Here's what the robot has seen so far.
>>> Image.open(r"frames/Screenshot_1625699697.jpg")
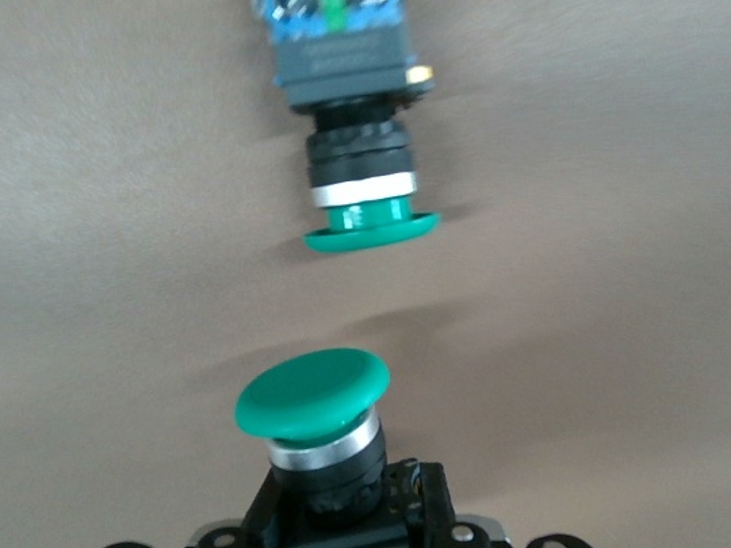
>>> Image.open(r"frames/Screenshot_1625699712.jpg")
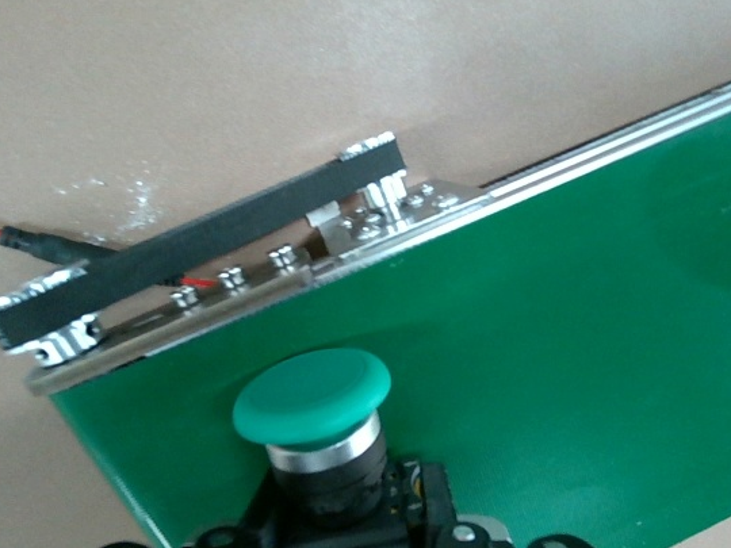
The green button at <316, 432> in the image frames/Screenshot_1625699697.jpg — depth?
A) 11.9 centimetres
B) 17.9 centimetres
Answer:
A
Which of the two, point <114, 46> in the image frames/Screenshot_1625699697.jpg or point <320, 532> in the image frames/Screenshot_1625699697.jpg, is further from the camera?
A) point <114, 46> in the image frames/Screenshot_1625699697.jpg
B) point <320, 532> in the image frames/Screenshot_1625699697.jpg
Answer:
A
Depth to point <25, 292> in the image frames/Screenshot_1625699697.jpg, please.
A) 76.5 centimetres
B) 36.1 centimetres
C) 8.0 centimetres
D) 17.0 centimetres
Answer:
D
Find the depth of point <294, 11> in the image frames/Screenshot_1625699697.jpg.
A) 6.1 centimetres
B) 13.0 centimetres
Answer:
B
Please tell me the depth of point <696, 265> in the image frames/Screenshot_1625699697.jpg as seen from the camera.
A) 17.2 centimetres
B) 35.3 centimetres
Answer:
A
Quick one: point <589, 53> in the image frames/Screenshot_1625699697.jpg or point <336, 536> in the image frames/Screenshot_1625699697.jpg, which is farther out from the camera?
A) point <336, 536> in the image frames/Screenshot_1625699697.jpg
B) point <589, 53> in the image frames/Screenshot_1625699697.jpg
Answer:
B
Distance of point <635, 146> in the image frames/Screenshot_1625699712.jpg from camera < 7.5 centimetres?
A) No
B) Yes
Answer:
A
